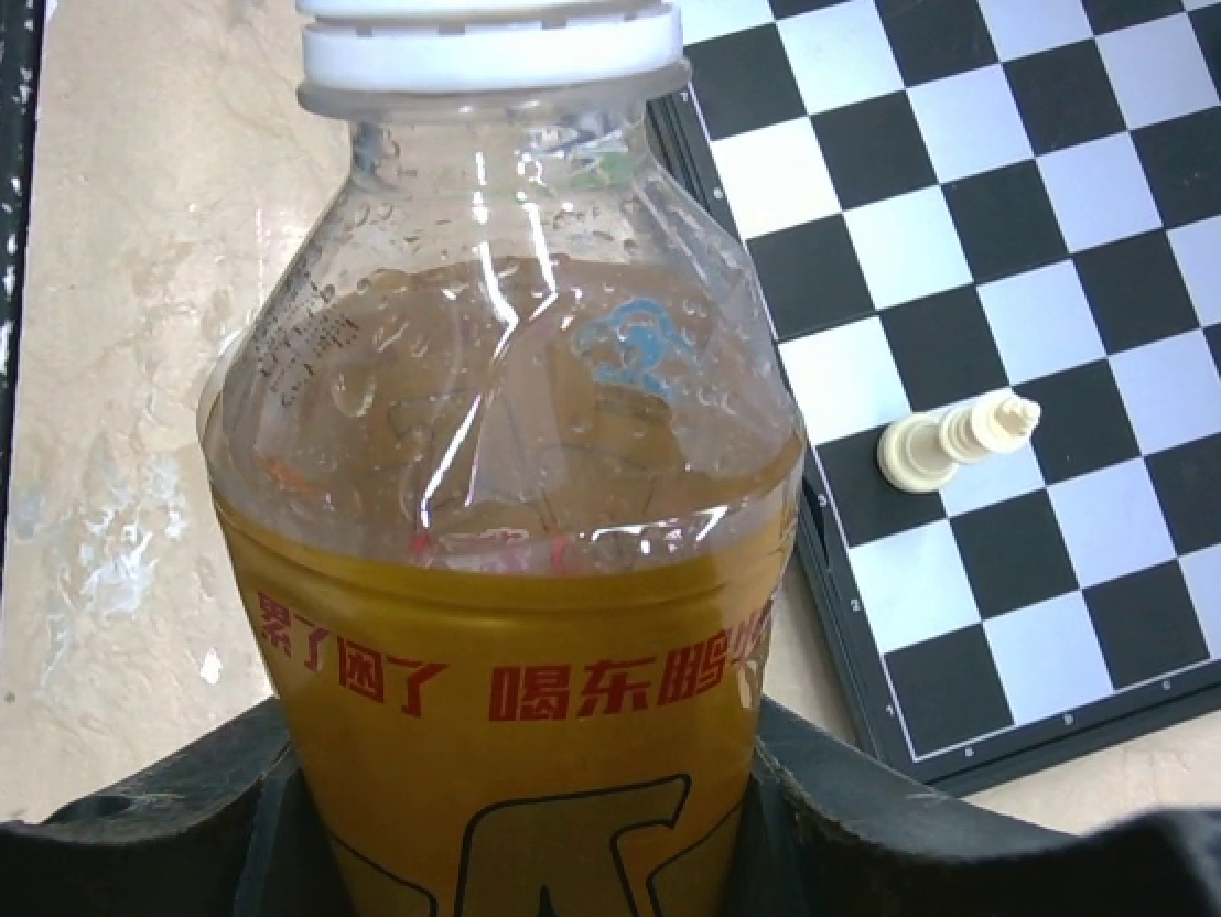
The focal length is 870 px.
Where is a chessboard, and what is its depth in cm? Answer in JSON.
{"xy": [968, 188], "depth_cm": 29.1}
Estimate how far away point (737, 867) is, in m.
0.09
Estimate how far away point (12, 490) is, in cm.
29.0
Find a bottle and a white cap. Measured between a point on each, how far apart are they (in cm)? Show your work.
Bottle: pixel (503, 439), depth ≈ 6.5 cm
White cap: pixel (366, 45), depth ≈ 6.0 cm
Difference in the image plane ≈ 2.8 cm
Depth difference = 6.5 - 6.0 = 0.5 cm
Total distance = √(difference in the image plane² + depth difference²) = √(2.8² + 0.5²) = 2.8 cm
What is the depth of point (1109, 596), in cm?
28.2
